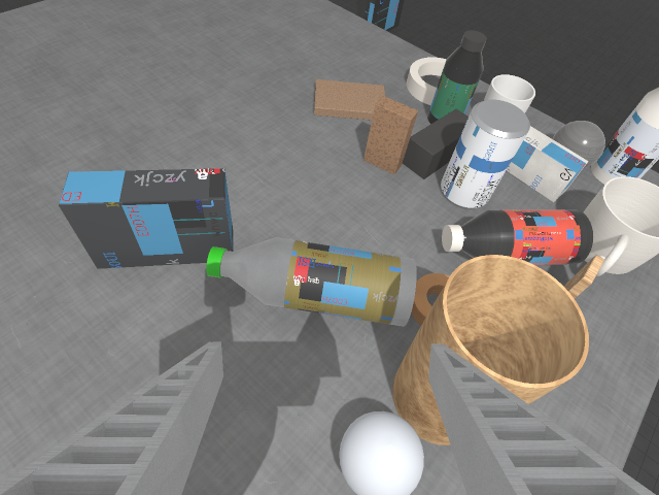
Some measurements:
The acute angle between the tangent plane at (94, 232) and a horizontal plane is 90 degrees.
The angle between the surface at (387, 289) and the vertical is 58 degrees.
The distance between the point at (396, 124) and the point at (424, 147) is 0.05 meters.
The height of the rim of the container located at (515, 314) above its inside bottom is 0.16 meters.
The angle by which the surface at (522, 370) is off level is 89 degrees.
